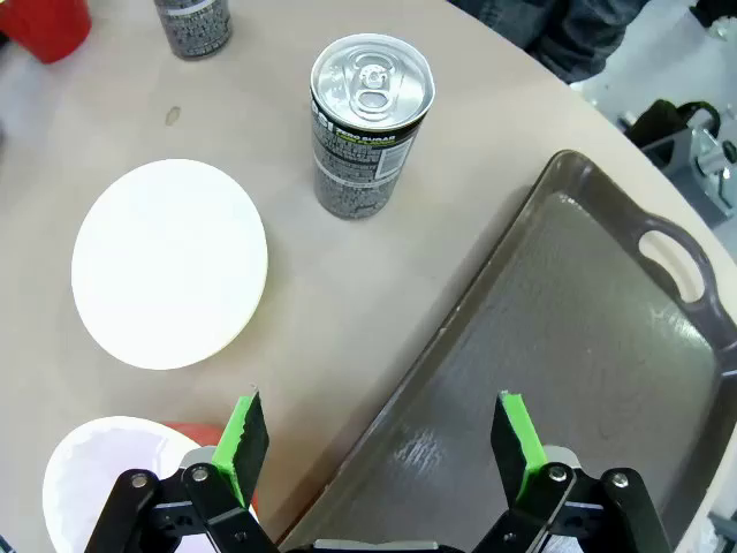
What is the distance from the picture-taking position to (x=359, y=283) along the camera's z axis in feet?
0.847

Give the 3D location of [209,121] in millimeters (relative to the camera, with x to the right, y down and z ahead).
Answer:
(-116, -115, 264)

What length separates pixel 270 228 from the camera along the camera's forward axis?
10.10 inches

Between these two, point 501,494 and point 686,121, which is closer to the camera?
point 501,494

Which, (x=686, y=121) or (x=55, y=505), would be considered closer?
(x=55, y=505)

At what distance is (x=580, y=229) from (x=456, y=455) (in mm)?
185

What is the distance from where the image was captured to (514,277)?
269mm

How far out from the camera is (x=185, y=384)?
234mm

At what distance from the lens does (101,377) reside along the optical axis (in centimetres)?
22.6

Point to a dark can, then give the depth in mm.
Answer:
(371, 121), 155 mm

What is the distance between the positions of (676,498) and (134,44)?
0.597 m

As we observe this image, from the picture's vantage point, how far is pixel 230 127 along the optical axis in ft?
0.870

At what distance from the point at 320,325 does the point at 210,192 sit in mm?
101

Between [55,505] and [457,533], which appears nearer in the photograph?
[55,505]

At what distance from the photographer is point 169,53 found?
270mm

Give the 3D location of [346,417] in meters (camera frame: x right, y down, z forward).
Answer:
(-0.017, 0.080, 0.243)

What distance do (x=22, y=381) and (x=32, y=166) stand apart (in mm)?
165

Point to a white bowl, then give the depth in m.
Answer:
(169, 263), 0.211 m

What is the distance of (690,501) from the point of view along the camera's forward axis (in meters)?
0.245
